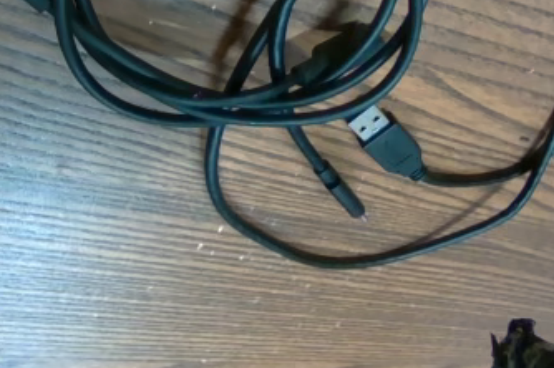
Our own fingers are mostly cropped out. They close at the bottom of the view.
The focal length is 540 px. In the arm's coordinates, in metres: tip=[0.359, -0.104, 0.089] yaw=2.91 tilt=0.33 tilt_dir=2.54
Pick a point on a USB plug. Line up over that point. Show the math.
USB plug: at (387, 141)
Going straight down, the gripper lands at: (149, 112)
Error right in the image ≈ 0.085 m
Error up in the image ≈ -0.020 m
Image right, in the arm's axes = (cos(yaw), sin(yaw)) = (cos(2.91), sin(2.91)) = (-0.973, 0.230)
Image up, in the arm's axes = (-sin(yaw), cos(yaw)) = (-0.230, -0.973)
Move = error right × image right + error up × image up = 0.085 × (-0.973, 0.230) + (-0.020) × (-0.230, -0.973) = (-0.078, 0.039) m
Target = tip + move = (0.359, -0.104) + (-0.078, 0.039) = (0.281, -0.065) m
Length of the move = √((-0.078)² + 0.039²) = 0.087 m
Lined up before the move (within 0.02 m)? 0.087 ≥ 0.02, so no
